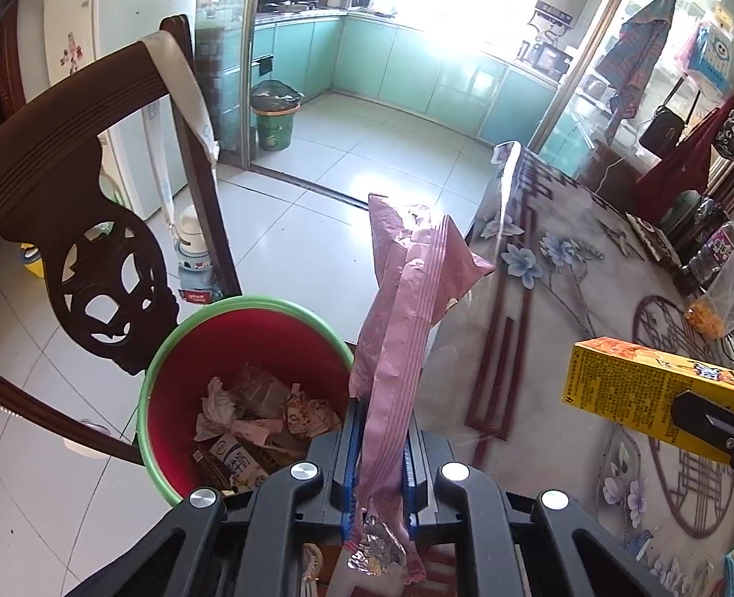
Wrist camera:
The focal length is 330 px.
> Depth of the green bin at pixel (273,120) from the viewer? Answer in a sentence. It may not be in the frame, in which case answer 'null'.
The distance between the lens and the green bin at pixel (273,120) is 60.4 inches.
